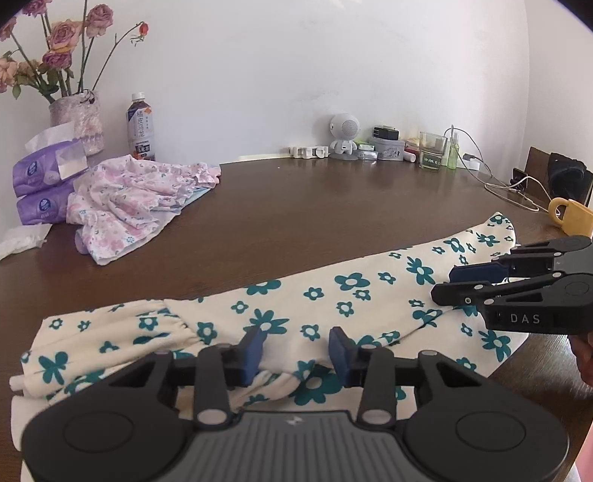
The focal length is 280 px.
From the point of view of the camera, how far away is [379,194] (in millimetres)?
484

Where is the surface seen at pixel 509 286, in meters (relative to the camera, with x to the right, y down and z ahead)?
(0.140, 0.026, 0.143)

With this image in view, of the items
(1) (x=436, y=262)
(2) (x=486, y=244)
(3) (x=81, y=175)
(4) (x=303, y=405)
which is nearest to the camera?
(4) (x=303, y=405)

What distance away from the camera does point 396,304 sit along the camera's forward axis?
0.658 ft

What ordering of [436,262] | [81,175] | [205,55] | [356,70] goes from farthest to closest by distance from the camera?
[356,70] > [205,55] > [81,175] > [436,262]

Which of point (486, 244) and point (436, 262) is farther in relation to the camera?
point (486, 244)

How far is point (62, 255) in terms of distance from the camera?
11.03 inches

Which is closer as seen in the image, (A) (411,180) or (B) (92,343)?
(B) (92,343)

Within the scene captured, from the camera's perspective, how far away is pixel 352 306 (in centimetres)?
19.2

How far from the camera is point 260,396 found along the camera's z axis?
0.12m

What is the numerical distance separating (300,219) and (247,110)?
1.470ft

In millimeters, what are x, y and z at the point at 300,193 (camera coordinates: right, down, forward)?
(6, -81, 469)

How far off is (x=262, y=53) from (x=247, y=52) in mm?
39

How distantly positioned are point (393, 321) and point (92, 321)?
0.763ft

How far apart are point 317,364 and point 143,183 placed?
384 millimetres

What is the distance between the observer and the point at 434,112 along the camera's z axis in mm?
871

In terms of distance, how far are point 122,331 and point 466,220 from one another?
0.48 meters

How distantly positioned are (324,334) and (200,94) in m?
0.66

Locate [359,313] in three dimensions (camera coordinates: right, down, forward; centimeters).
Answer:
(4.4, 5.0, 18.6)

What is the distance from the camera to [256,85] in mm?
641

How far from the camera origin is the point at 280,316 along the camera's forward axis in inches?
7.23

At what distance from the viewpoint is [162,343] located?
0.15 meters
